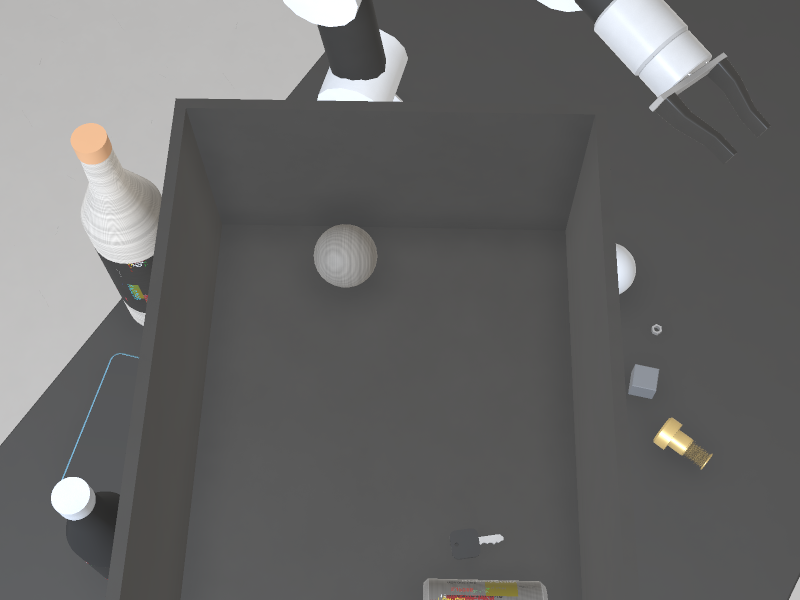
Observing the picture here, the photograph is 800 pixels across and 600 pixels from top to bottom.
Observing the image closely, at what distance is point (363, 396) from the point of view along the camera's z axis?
112.3cm

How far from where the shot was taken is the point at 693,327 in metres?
1.16

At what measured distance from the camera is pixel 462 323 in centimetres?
115.8

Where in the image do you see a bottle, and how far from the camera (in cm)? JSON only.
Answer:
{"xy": [118, 216], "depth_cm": 97.4}

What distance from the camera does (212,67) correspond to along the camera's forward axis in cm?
211.1

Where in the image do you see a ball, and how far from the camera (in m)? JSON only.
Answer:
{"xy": [345, 255], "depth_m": 1.124}

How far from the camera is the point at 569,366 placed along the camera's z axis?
1135 millimetres

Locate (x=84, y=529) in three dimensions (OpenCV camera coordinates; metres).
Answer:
(-0.253, 0.184, 0.880)

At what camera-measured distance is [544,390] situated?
112.4 cm

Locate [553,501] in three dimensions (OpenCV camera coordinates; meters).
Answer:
(0.150, 0.197, 1.074)

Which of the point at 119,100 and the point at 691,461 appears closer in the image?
the point at 691,461

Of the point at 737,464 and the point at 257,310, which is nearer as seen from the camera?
the point at 737,464

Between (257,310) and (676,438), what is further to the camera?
(257,310)

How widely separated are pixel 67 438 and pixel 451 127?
495mm

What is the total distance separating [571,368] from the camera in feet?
3.72

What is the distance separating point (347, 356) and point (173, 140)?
29.1cm

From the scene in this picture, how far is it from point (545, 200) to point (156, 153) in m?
1.08

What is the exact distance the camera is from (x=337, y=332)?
3.789 ft

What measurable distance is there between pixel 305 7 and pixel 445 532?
0.52 m
